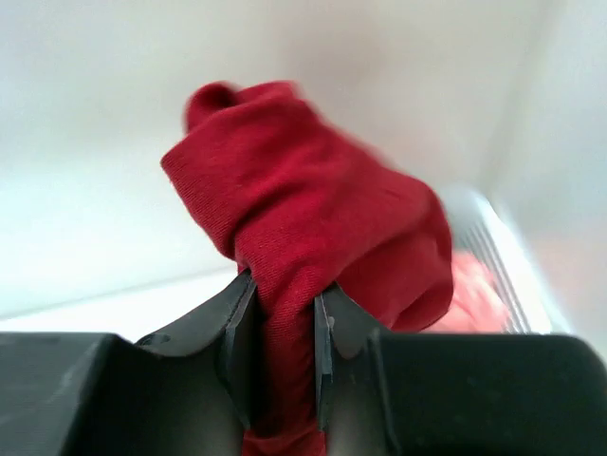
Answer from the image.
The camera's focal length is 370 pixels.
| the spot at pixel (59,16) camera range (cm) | 28.3 |
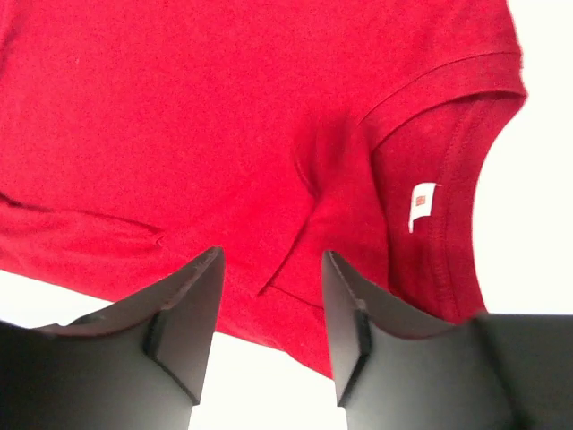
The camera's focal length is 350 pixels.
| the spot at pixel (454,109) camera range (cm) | 19.8 |
